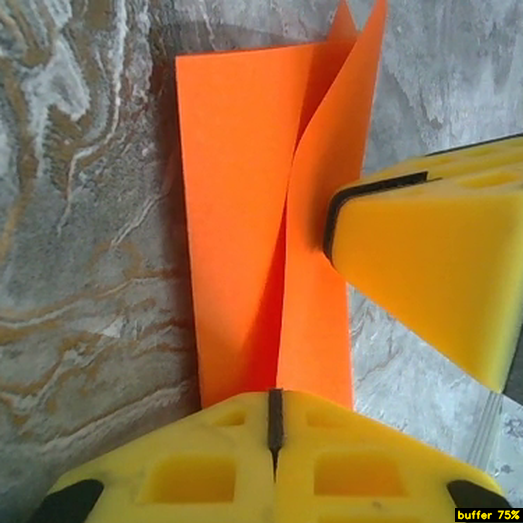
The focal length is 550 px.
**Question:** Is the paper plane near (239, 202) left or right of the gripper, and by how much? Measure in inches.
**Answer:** left by 0.2

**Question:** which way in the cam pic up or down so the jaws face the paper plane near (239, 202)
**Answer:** up

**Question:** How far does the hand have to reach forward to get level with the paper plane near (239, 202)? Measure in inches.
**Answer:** 0.5

